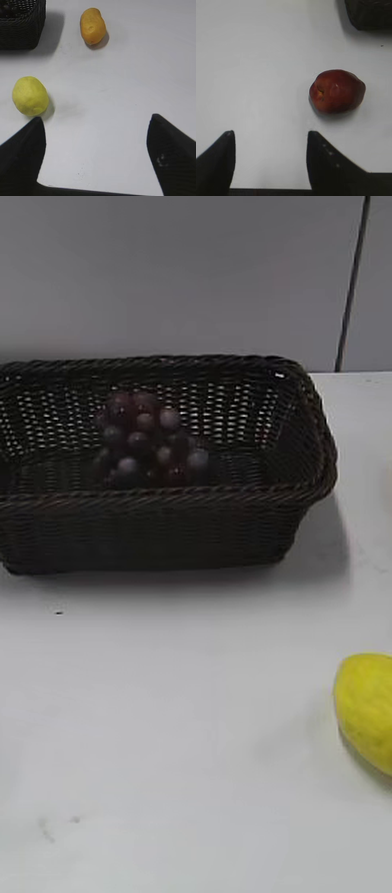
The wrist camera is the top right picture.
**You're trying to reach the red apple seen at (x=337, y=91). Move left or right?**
Right

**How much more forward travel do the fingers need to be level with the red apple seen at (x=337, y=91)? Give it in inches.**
Roughly 6.9 inches

